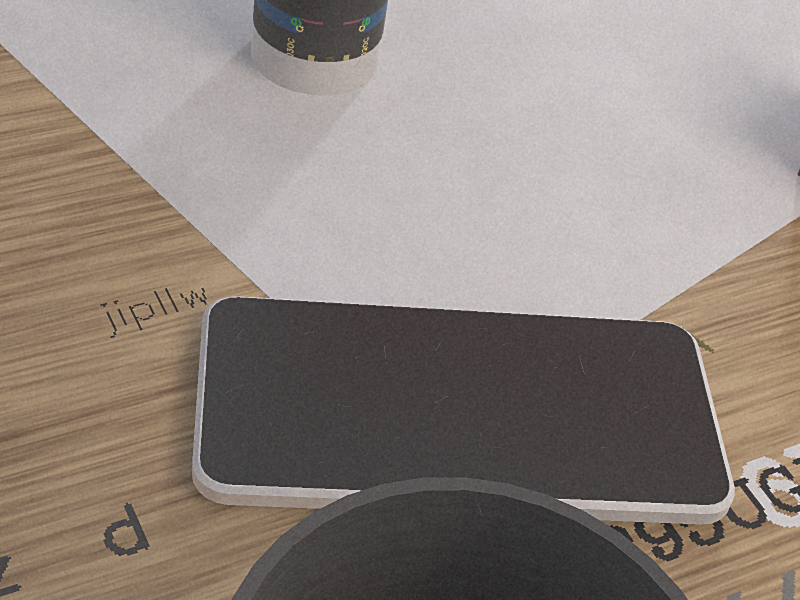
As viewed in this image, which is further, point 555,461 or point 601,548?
point 555,461

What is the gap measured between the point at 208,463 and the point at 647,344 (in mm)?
143

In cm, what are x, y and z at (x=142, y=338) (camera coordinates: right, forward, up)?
(-7.7, 43.6, -1.2)

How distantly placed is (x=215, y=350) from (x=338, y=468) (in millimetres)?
54

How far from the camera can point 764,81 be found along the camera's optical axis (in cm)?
57.1

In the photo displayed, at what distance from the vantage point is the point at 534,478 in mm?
408

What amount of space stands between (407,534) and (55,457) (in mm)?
157

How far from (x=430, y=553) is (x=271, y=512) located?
0.12 meters

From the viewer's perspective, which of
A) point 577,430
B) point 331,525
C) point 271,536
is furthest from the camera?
point 577,430

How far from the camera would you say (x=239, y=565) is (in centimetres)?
38.5

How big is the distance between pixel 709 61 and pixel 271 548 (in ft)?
1.24

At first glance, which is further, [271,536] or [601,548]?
[271,536]

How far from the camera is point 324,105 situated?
20.66 inches

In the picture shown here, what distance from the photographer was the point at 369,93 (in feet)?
1.75

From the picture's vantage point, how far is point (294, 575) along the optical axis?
0.870 ft

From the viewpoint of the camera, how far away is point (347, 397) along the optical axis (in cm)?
41.9

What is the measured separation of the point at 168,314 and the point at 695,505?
0.17 meters

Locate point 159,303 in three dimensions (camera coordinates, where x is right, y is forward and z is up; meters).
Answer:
(-0.074, 0.447, -0.001)

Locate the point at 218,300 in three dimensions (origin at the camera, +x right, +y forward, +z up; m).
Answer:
(-0.055, 0.440, 0.000)

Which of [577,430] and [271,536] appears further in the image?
[577,430]

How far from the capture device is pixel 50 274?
17.69 inches

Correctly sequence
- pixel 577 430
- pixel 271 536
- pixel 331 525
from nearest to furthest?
1. pixel 331 525
2. pixel 271 536
3. pixel 577 430

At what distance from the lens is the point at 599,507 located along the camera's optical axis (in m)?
0.41
